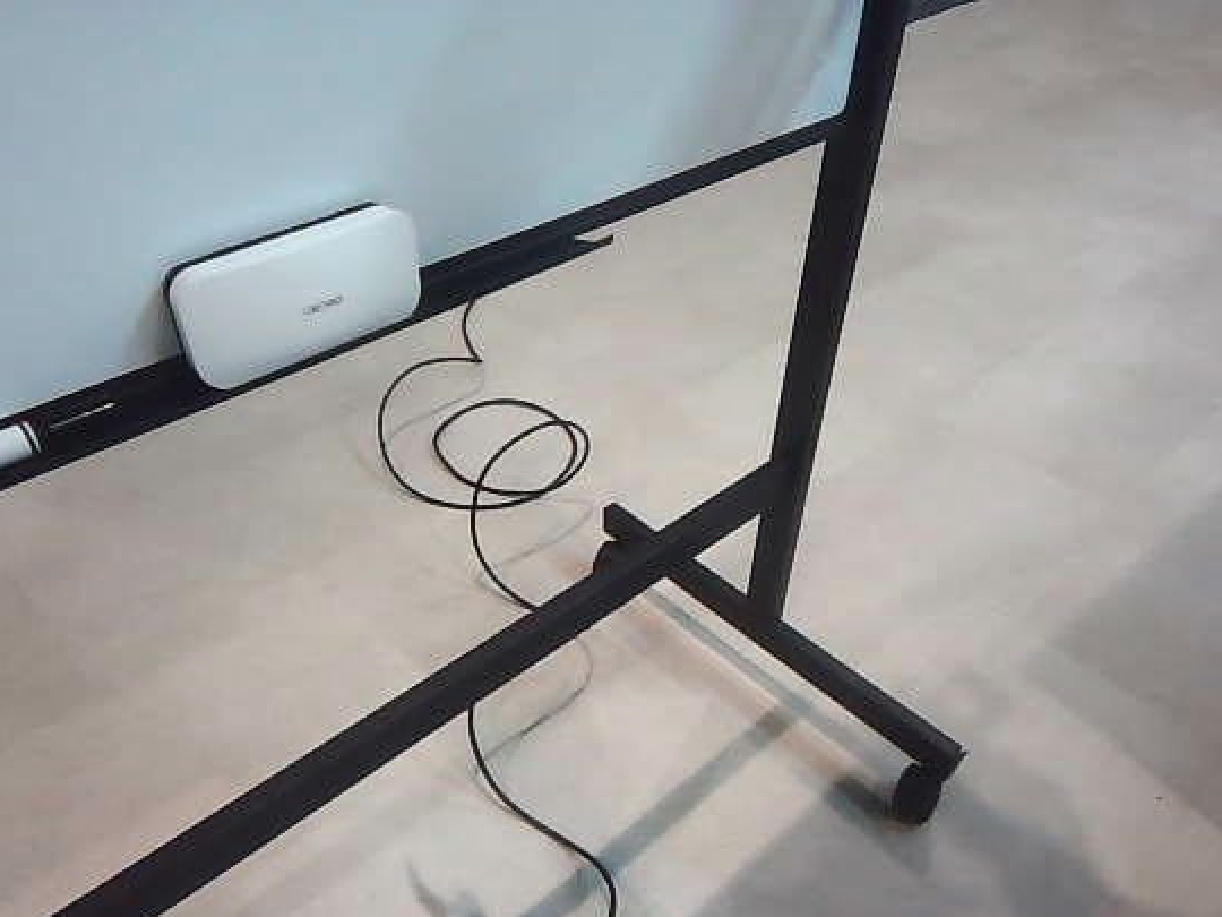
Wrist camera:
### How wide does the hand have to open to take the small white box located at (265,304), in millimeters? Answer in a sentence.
In reality, the small white box located at (265,304) is 59 mm wide.

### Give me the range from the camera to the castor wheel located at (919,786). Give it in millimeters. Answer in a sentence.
The image puts the castor wheel located at (919,786) at a depth of 1076 mm.

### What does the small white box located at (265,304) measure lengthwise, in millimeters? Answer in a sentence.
Lengthwise, the small white box located at (265,304) comes in at around 130 mm.

